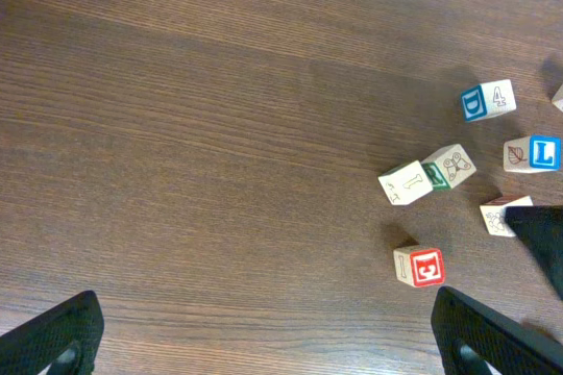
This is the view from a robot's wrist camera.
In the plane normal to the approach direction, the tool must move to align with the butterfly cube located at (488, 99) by 8.0 in right and 0.4 in up.
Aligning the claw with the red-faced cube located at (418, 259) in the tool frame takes 5.1 in right and 4.5 in down.
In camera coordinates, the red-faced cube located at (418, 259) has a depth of 11.6 in.
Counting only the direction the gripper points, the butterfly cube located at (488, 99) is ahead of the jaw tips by 9.6 in.
